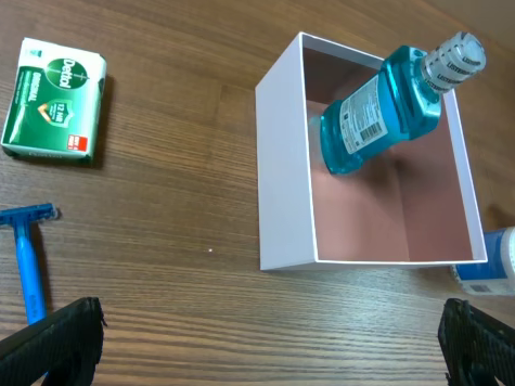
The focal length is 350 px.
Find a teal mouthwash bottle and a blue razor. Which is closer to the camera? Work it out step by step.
Teal mouthwash bottle: pixel (388, 113), depth ≈ 29.6 cm
Blue razor: pixel (17, 218), depth ≈ 23.7 cm
Depths: 23.7 < 29.6
Closer: blue razor
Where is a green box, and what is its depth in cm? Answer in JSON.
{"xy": [51, 125], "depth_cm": 24.9}
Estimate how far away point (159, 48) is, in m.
0.333
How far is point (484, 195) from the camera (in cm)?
49.9
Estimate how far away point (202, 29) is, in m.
0.361
